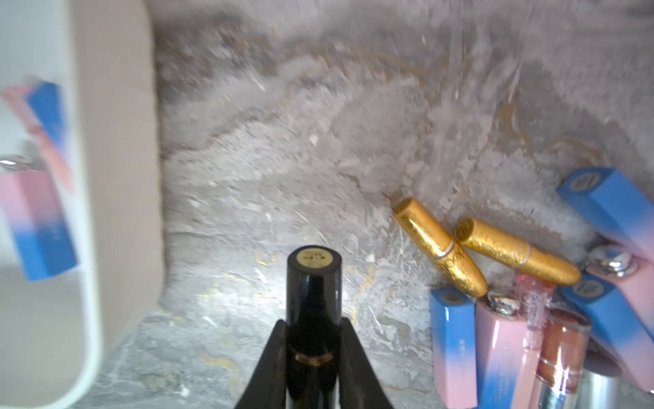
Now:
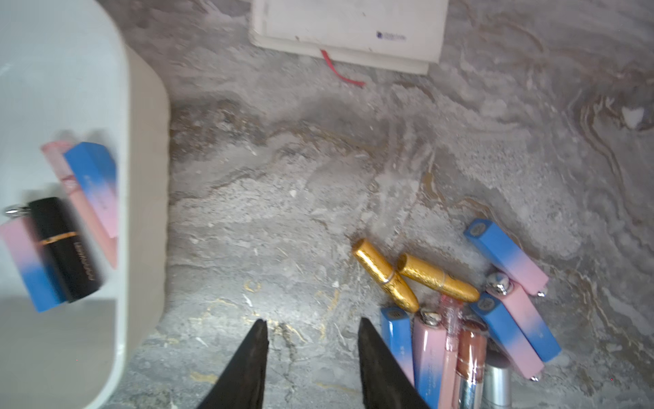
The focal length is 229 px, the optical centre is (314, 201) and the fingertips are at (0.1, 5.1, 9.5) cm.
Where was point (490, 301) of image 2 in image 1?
[596, 285]
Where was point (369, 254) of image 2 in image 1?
[417, 219]
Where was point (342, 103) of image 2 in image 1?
[381, 5]
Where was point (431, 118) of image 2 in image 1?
[517, 18]
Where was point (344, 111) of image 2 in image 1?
[385, 18]
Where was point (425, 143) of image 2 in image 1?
[506, 58]
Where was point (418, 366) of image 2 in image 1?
[483, 366]
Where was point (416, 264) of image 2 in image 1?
[487, 233]
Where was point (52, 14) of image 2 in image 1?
out of view
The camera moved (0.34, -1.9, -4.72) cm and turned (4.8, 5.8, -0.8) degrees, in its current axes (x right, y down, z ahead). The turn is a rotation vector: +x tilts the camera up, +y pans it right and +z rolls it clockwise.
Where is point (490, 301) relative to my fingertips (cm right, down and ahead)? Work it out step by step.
In image 1: (596, 285)
Lens distortion: small
Corrected for the turn = (596, 285) rotated by (-4.8, -5.8, 0.8) degrees = (551, 300)
Parallax in x = 551 - 490 = 61 px
Pixels from centre = 551 - 314 = 237 px
Depth = (focal length * move right - pixels from centre * move ahead) / parallax = (229 * 0.34 - 237 * (-4.72)) / 61 = (77.86 - (-1118.64)) / 61 = 1196.5 / 61 = 19.6 cm
Right of the camera ~ 15.2 cm
Down from the camera ~ 8.0 cm
From the fingertips = (right, down, depth) - fingertips = (15.2, 8.0, 19.6) - (0.1, 5.1, 9.5) = (15.1, 2.9, 10.1) cm
Between the fingers? no
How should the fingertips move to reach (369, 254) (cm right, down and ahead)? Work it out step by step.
In image 1: (417, 219)
Lens distortion: small
Corrected for the turn = (417, 219) rotated by (-4.8, -5.8, 0.8) degrees = (391, 239)
Parallax in x = 391 - 369 = 22 px
Pixels from centre = 391 - 314 = 77 px
Depth = (focal length * move right - pixels from centre * move ahead) / parallax = (229 * 0.34 - 77 * (-4.72)) / 22 = (77.86 - (-363.44)) / 22 = 441.3 / 22 = 20.1 cm
Right of the camera ~ 4.8 cm
Down from the camera ~ 4.3 cm
From the fingertips = (right, down, depth) - fingertips = (4.8, 4.3, 20.1) - (0.1, 5.1, 9.5) = (4.7, -0.8, 10.6) cm
Between the fingers? no
